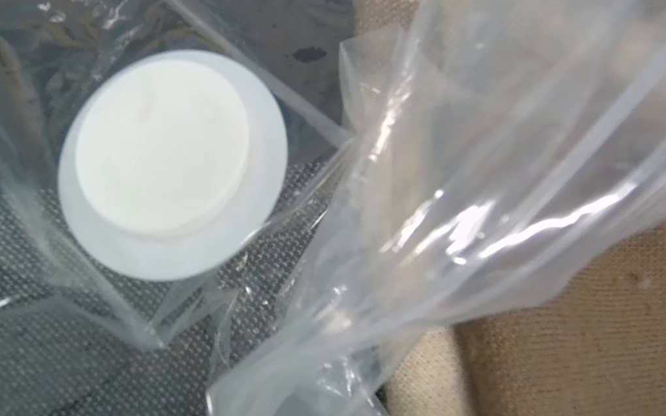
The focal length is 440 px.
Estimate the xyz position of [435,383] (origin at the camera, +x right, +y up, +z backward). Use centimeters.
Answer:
(2.6, -4.5, -13.0)

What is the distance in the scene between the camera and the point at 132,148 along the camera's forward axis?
0.347ft

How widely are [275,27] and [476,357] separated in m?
0.119

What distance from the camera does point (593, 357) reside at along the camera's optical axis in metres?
0.139

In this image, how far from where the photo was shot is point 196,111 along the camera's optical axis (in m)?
0.113

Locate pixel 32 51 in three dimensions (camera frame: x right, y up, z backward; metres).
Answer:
(-0.094, 0.047, -0.121)

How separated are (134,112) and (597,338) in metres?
0.139

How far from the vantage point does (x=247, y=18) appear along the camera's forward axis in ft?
0.519

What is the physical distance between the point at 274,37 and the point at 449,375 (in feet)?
0.378

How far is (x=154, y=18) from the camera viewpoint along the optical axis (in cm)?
14.6

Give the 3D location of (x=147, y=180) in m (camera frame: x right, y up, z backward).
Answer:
(-0.048, 0.007, -0.106)

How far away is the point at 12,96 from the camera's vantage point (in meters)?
0.114

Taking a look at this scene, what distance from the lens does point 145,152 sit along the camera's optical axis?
106mm

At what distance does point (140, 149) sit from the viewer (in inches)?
4.18

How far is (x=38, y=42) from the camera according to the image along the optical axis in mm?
123
